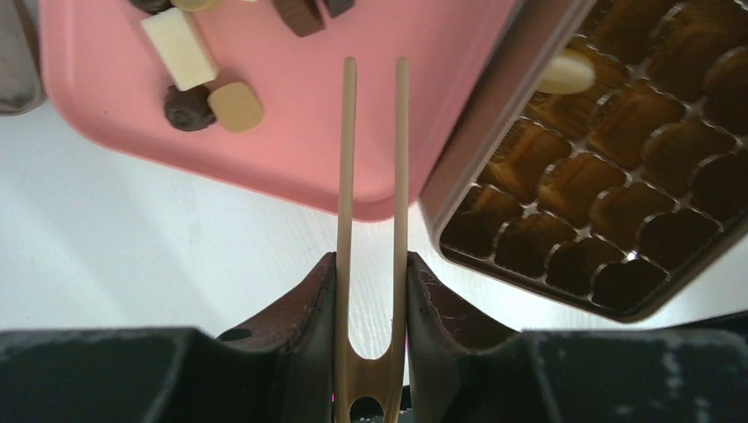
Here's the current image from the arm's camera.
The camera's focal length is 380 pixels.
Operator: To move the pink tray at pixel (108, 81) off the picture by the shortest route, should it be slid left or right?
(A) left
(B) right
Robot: A
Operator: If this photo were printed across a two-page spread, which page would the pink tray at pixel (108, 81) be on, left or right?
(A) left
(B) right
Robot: A
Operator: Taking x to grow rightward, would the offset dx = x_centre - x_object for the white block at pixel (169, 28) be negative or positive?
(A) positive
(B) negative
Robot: A
